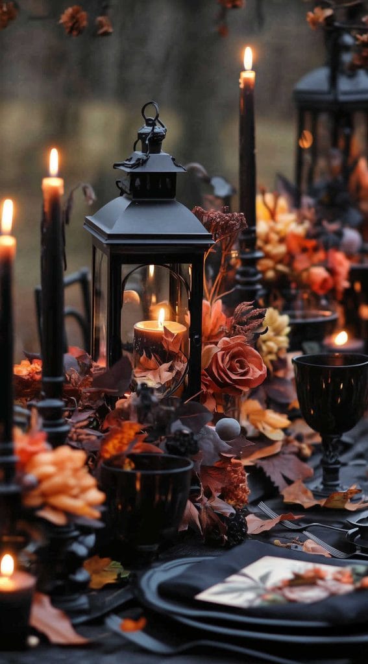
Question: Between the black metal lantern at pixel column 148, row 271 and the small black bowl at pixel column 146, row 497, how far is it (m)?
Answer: 0.30 m

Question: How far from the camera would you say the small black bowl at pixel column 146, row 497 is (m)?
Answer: 1.61 m

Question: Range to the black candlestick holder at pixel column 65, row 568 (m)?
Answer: 1.58 m

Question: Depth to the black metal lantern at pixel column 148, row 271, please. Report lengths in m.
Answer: 1.81 m

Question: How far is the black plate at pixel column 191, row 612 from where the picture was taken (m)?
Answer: 1.54 m

